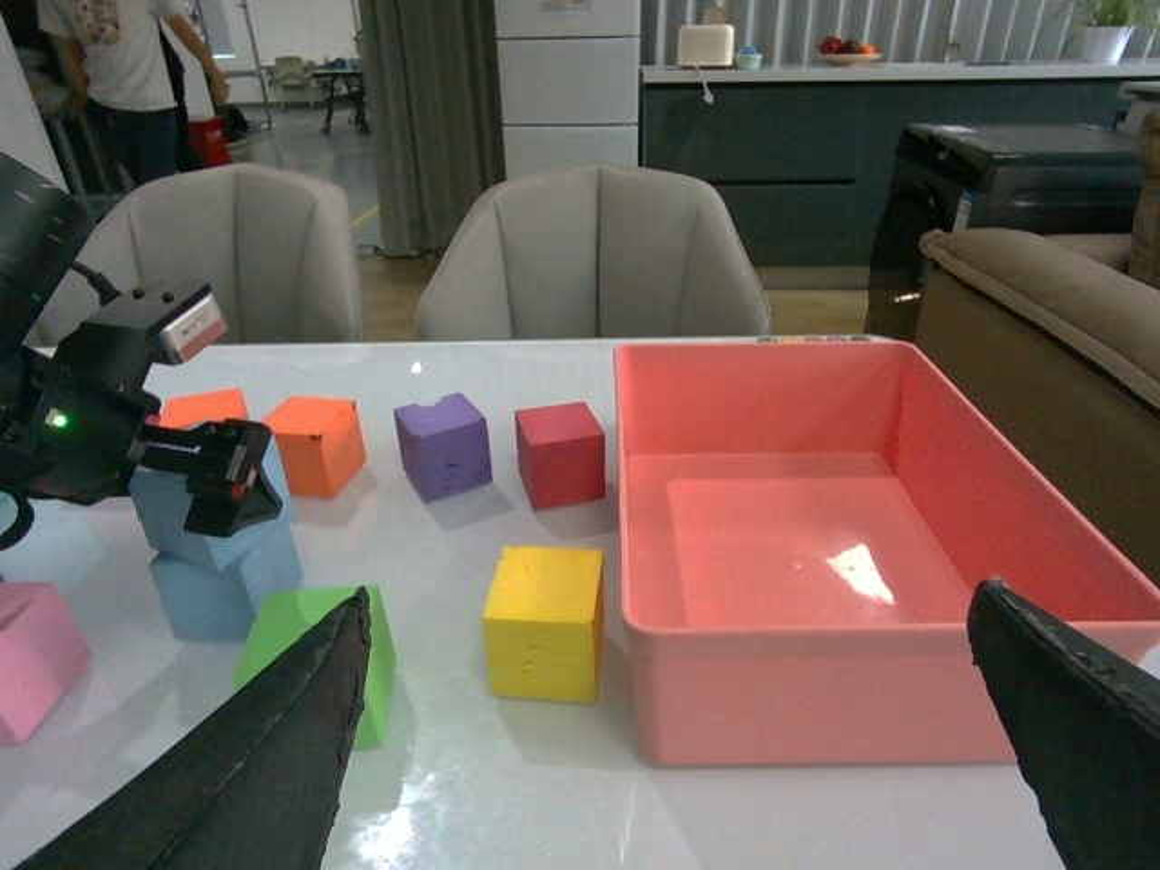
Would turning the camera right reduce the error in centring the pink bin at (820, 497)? yes
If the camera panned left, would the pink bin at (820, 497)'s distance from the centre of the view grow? yes
